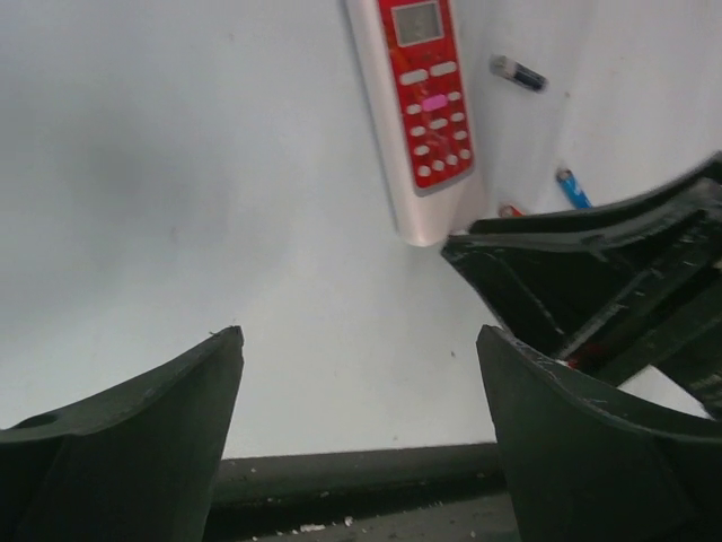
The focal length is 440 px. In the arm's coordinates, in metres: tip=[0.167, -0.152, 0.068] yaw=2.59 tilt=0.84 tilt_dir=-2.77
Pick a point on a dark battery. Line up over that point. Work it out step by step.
Dark battery: at (508, 68)
Going straight down, the gripper lands at: (282, 286)
Gap right in the image ≈ 0.139 m
Gap up in the image ≈ 0.106 m
Image right, in the arm's axes = (cos(yaw), sin(yaw)) = (cos(2.59), sin(2.59)) = (-0.852, 0.524)
Image up, in the arm's axes = (-sin(yaw), cos(yaw)) = (-0.524, -0.852)
Move = gap right × image right + gap up × image up = 0.139 × (-0.852, 0.524) + 0.106 × (-0.524, -0.852) = (-0.174, -0.017) m
Target = tip + move = (0.167, -0.152) + (-0.174, -0.017) = (-0.007, -0.169) m
Distance to move = √((-0.174)² + (-0.017)²) = 0.175 m
Lined up before moving (within 0.02 m)? 0.175 ≥ 0.02, so no
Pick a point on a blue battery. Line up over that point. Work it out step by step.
Blue battery: at (568, 181)
Going straight down, the gripper lands at: (282, 286)
Gap right in the image ≈ 0.209 m
Gap up in the image ≈ 0.042 m
Image right, in the arm's axes = (cos(yaw), sin(yaw)) = (cos(2.59), sin(2.59)) = (-0.852, 0.524)
Image up, in the arm's axes = (-sin(yaw), cos(yaw)) = (-0.524, -0.852)
Move = gap right × image right + gap up × image up = 0.209 × (-0.852, 0.524) + 0.042 × (-0.524, -0.852) = (-0.200, 0.074) m
Target = tip + move = (0.167, -0.152) + (-0.200, 0.074) = (-0.033, -0.078) m
Distance to move = √((-0.200)² + 0.074²) = 0.213 m
Lined up before moving (within 0.02 m)? 0.213 ≥ 0.02, so no
